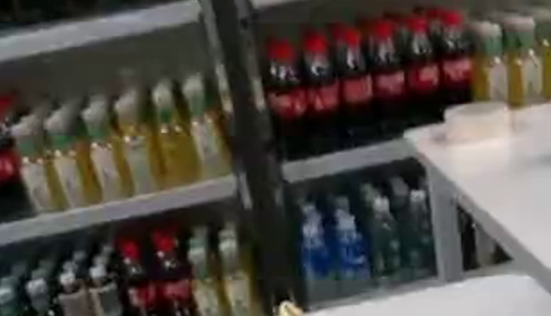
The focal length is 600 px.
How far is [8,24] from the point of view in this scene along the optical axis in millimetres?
1226

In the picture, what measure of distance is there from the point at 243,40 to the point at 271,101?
0.549 ft

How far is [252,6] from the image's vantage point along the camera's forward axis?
45.26 inches

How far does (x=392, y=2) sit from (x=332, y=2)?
15.2cm

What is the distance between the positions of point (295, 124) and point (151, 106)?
309 mm

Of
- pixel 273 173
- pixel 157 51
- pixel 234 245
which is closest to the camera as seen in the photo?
pixel 273 173

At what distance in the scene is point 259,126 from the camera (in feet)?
3.71

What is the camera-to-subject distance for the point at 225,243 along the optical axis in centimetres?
128.9

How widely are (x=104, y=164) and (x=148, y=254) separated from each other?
0.733 feet

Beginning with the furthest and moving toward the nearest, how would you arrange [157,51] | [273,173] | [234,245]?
[157,51]
[234,245]
[273,173]

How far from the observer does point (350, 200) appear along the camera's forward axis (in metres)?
1.41

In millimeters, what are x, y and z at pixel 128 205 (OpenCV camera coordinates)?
(-303, 99, 1223)

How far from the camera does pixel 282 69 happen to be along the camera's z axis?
1.23 meters

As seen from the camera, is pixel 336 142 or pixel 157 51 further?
pixel 157 51

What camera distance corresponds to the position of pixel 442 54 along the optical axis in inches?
49.16

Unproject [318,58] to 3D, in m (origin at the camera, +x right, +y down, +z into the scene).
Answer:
(0.088, -0.201, 1.241)

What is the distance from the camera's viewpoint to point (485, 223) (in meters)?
0.66

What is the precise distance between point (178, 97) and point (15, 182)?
388mm

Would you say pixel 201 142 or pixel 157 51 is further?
pixel 157 51

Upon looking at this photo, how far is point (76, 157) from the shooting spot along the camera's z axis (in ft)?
4.04

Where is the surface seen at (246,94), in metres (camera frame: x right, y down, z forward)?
(-0.053, -0.115, 1.114)

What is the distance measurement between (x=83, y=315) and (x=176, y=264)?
23.5cm

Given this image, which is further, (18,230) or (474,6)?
(474,6)
